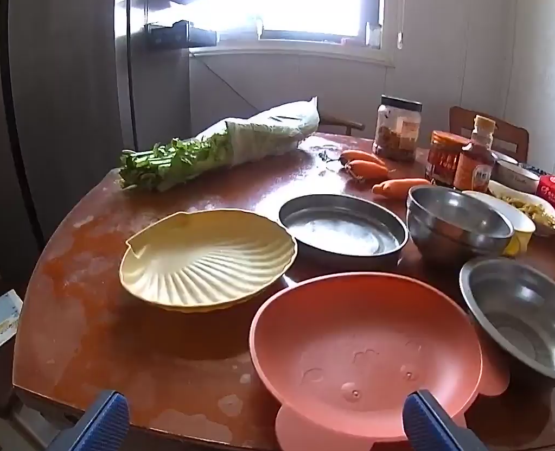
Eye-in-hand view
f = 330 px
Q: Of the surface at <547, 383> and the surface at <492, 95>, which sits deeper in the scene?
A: the surface at <492, 95>
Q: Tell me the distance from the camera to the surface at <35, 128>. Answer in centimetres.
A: approx. 89.7 centimetres
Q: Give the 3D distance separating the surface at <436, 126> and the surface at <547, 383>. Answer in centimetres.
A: approx. 155.4 centimetres
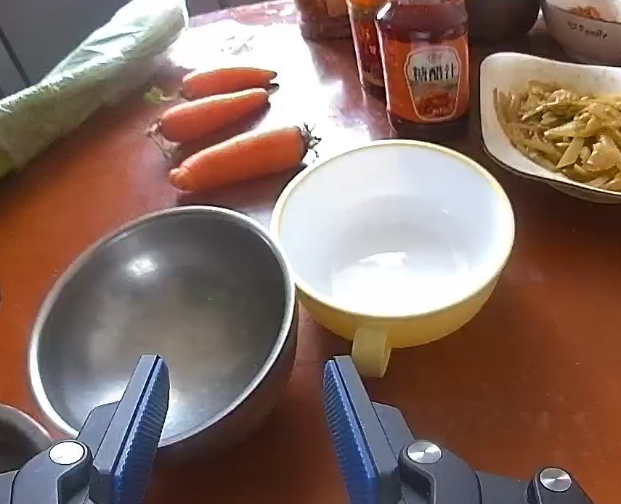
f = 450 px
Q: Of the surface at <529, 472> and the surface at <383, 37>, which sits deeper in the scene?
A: the surface at <383, 37>
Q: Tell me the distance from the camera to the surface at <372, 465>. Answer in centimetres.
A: approx. 7.9 centimetres
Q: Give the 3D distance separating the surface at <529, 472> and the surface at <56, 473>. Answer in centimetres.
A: approx. 17.6 centimetres
